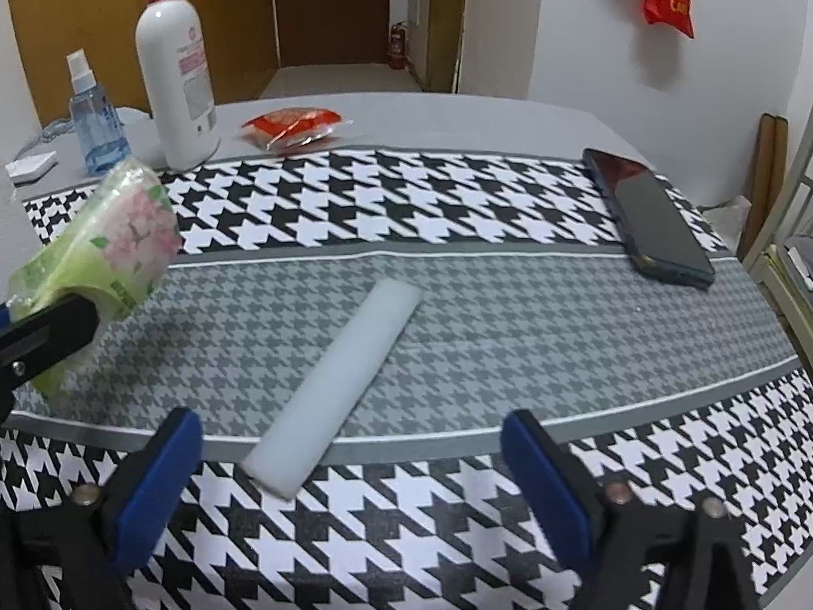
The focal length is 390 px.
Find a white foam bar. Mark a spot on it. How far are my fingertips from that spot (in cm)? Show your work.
Where the fingertips would meet: at (353, 410), depth ≈ 12.9 cm
White foam bar: at (291, 448), depth ≈ 13.1 cm
Ahead = object depth - fingertip depth = 13.1 - 12.9 = 0.2 cm
Right of the fingertips ≈ -2.2 cm
Down from the fingertips ≈ 1.5 cm
Straight-line distance = √(ahead² + right² + down²) = √(0.2² + (-2.2)² + 1.5²) = 2.7 cm
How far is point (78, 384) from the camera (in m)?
0.160
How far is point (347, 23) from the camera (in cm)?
294.2
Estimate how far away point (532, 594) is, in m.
0.097
